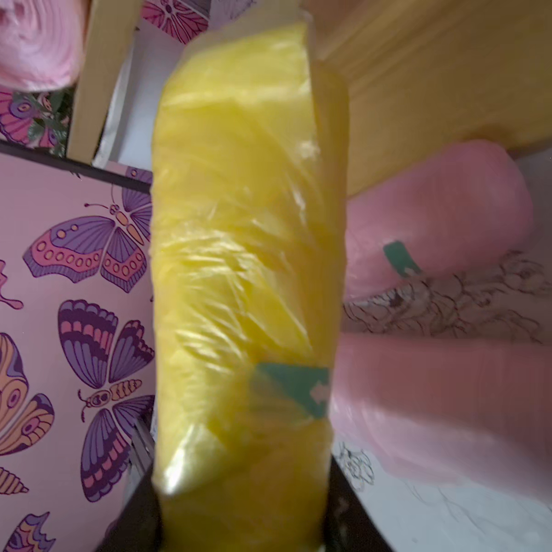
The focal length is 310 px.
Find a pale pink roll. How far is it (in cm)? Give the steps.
Position in the image: (441, 219)
Opposite edges: (415, 165), (444, 274)
Size in pixels = √((444 − 415)² + (274 − 165)²) = 113 px
Actual size ≈ 4.9 cm
Depth = focal length × actual size / size in pixels = 310 × 4.9 / 113 = 13.4 cm
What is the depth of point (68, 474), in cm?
50.9
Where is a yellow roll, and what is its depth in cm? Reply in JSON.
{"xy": [251, 127], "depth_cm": 6.9}
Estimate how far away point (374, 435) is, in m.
0.144
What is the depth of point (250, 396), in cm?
6.3
